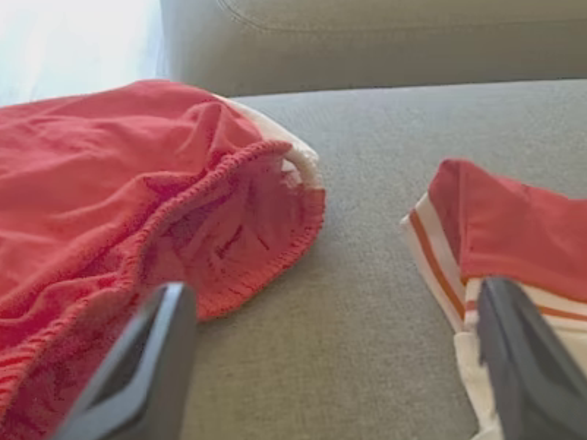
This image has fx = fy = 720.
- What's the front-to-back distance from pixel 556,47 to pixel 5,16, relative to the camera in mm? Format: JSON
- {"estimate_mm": 795}
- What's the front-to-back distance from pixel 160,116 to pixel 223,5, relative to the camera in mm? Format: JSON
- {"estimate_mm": 252}
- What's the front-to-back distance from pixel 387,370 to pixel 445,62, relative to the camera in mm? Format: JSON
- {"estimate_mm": 349}
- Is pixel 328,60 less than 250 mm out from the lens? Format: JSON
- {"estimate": false}
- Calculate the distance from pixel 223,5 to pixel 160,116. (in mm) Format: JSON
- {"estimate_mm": 283}
